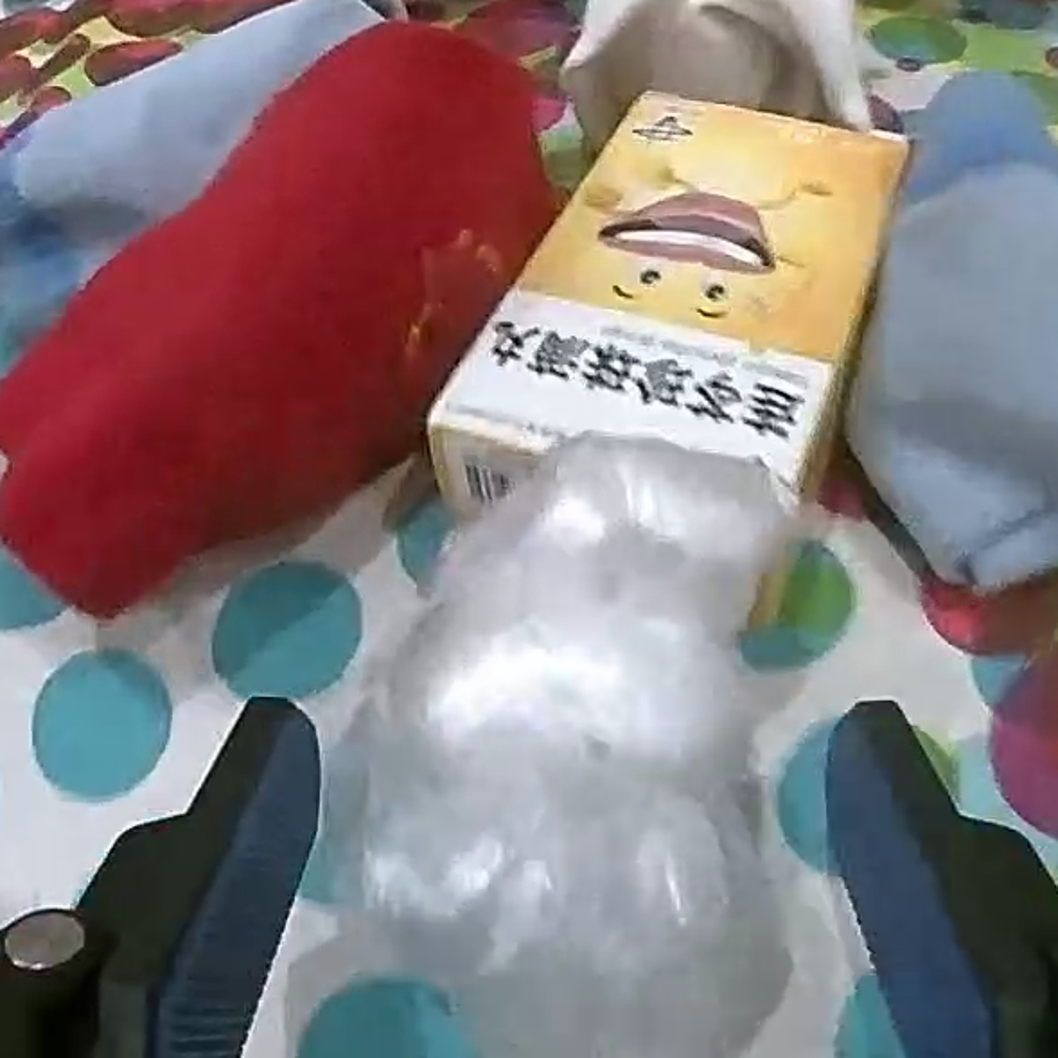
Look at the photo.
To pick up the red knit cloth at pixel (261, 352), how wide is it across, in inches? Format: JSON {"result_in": 1.9}
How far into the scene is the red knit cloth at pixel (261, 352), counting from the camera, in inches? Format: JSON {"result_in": 5.6}
